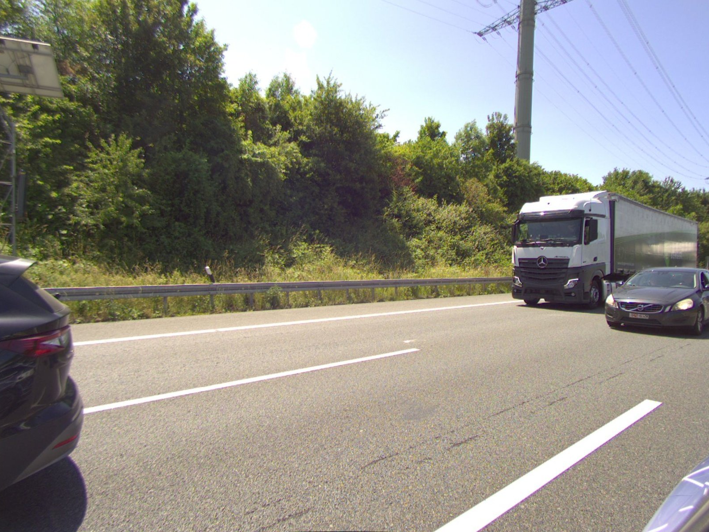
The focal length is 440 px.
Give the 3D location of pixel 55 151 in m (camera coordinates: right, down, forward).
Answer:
(-10.76, -3.97, 15.54)

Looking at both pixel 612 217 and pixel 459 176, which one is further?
pixel 459 176

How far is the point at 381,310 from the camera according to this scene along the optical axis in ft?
42.9

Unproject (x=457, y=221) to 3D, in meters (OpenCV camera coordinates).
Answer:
(6.98, -2.93, 30.12)

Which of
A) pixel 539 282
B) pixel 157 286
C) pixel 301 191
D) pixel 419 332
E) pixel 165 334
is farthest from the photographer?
pixel 301 191

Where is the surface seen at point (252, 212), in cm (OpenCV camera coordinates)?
(-466, -235, 1993)

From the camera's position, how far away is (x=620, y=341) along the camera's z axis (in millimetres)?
8503

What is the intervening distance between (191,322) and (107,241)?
6.30 m

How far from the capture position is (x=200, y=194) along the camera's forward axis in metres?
17.2

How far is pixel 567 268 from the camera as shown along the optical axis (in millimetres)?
14560

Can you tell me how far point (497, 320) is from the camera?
1144 cm

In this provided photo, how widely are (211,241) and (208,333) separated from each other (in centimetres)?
966

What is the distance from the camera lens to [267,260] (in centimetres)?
1835

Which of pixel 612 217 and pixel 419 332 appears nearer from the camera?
pixel 419 332

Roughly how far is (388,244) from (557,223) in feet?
33.0

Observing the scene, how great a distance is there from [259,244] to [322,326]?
384 inches

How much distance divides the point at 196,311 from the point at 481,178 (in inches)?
1233

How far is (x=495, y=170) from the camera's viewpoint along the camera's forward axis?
43657 millimetres

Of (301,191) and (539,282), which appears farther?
(301,191)

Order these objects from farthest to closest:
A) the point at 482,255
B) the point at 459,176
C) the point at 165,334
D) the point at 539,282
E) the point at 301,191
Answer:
the point at 459,176
the point at 482,255
the point at 301,191
the point at 539,282
the point at 165,334

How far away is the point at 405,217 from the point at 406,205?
0.90 m

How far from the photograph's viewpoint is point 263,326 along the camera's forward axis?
32.0ft

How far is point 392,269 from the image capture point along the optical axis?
2223 cm
